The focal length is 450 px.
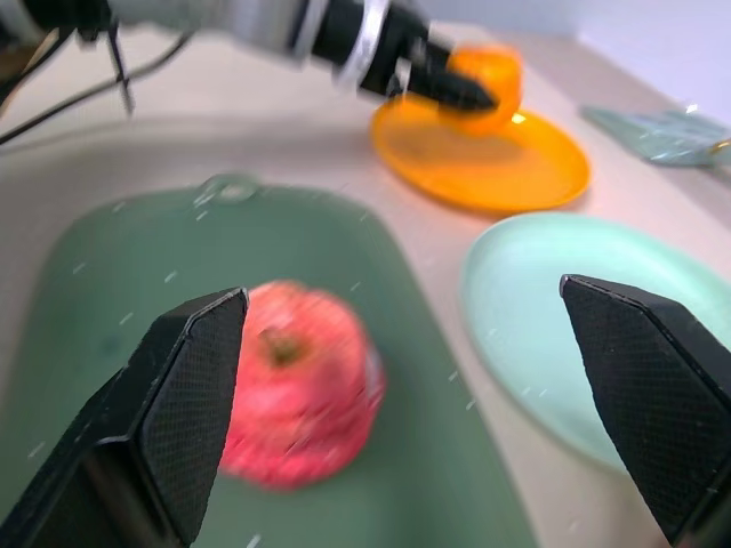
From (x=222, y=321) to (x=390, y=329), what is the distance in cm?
17.9

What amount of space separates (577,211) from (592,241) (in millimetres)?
49

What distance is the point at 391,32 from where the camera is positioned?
0.31 meters

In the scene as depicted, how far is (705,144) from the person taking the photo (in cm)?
49.6

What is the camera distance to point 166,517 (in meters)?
0.06

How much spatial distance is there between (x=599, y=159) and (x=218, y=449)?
483 mm

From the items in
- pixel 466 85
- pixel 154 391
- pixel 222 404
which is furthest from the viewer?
pixel 466 85

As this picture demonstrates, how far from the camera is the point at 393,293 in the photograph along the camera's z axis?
278mm

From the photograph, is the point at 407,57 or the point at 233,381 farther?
the point at 407,57

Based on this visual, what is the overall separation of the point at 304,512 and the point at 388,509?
0.04 metres

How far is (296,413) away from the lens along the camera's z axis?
0.504 feet

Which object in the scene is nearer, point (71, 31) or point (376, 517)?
point (376, 517)

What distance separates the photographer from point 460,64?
348mm

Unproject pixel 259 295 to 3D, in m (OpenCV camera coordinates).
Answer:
(-0.039, 0.008, 0.177)

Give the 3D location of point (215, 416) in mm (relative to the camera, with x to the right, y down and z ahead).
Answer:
(-25, 25, 78)

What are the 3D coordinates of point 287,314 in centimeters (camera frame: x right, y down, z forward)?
(-2.8, 1.6, 17.2)

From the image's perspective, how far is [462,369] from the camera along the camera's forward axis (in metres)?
0.24

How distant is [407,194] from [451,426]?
196 mm

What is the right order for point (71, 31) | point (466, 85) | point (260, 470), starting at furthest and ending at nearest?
1. point (466, 85)
2. point (71, 31)
3. point (260, 470)

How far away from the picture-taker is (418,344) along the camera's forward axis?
25.3 centimetres

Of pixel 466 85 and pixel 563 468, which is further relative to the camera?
pixel 466 85

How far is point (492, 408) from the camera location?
23.1cm

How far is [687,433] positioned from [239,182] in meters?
0.32
